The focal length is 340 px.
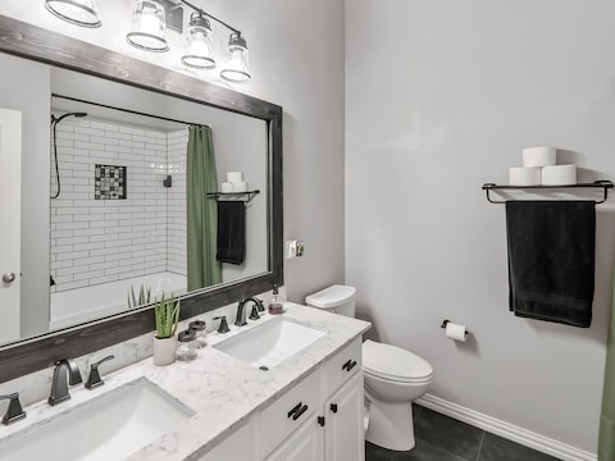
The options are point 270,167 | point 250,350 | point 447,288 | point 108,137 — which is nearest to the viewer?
point 108,137

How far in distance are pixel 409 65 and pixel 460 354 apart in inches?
74.1

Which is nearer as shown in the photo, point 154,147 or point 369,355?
point 154,147

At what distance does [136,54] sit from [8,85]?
44 centimetres

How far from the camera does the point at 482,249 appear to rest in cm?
206

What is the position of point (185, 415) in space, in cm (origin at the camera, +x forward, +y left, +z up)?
(99, 35, -52)

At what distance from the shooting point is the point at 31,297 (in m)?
1.01

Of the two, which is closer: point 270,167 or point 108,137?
point 108,137

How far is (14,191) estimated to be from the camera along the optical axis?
95 centimetres

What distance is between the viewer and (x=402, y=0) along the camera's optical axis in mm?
2189

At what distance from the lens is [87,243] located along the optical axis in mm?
1156

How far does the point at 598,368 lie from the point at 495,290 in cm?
55

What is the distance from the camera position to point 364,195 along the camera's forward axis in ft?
8.08

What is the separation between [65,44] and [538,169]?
2.13 meters

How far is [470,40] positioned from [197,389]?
2.30m

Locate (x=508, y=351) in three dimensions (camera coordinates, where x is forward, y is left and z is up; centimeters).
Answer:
(205, -114, -68)

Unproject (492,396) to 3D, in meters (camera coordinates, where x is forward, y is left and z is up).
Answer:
(2.12, -1.08, -0.96)

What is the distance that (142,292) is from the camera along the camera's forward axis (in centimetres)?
130

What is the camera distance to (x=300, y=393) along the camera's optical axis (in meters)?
1.24

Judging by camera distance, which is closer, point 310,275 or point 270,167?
point 270,167

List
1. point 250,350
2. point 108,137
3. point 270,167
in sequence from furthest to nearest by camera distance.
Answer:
point 270,167 → point 250,350 → point 108,137

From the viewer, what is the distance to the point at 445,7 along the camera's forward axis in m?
2.05

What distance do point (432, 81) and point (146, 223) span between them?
6.23 ft
